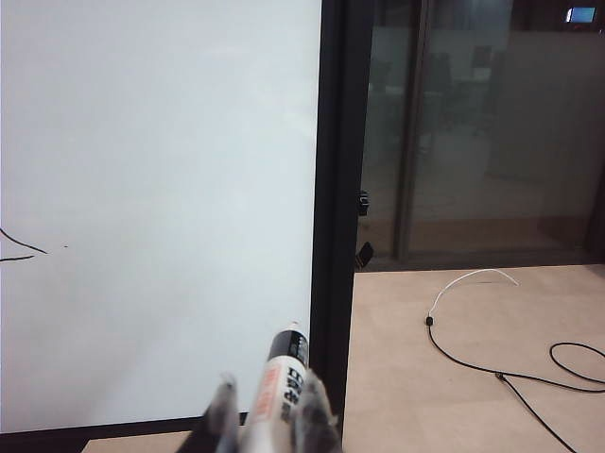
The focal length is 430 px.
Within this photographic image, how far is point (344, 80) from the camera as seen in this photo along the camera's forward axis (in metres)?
0.325

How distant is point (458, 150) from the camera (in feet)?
7.019

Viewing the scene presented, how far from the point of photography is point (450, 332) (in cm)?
183.6

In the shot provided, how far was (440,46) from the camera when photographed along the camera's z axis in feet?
6.399

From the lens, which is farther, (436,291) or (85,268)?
(436,291)

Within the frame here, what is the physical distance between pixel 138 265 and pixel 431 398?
4.431 feet

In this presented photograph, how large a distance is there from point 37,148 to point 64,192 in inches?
1.46

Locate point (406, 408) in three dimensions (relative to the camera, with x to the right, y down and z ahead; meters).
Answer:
(0.327, 0.605, 1.424)

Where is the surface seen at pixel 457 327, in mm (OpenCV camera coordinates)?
(651, 446, 1884)

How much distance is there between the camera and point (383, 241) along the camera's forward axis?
7.511 ft

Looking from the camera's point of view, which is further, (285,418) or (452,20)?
(452,20)

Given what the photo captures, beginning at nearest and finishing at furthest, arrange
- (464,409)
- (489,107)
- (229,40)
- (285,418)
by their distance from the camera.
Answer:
(285,418), (229,40), (464,409), (489,107)

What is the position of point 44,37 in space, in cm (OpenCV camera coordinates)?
(-18.2, -13.0, 29.8)

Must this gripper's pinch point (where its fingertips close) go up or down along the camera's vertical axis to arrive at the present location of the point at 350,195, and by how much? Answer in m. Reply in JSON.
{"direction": "up", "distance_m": 0.061}

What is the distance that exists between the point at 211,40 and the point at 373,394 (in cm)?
140.0

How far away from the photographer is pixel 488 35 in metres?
1.949

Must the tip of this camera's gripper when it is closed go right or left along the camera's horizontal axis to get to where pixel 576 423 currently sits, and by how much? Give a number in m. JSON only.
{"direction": "right", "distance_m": 0.852}

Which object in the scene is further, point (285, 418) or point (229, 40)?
point (229, 40)

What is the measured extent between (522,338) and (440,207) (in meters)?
0.749

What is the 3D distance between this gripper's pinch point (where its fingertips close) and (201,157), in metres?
0.275

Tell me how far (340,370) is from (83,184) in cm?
28.5

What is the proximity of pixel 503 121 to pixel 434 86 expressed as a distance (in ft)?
1.305

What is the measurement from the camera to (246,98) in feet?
1.088

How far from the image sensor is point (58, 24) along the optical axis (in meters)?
0.296

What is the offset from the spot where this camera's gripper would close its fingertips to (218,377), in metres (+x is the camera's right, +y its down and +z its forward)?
(-0.079, 0.113, 0.330)

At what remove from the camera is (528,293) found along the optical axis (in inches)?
85.30

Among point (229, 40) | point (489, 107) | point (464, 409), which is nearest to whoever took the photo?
point (229, 40)
